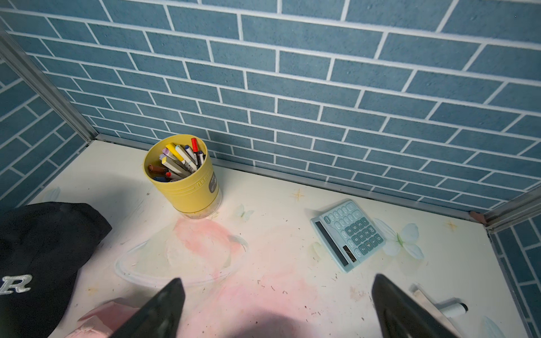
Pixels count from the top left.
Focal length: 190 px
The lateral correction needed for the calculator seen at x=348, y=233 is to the right.
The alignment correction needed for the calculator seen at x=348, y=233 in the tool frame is 16.9cm right and 21.8cm down.
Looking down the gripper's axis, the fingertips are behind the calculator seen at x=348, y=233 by 27.1cm.
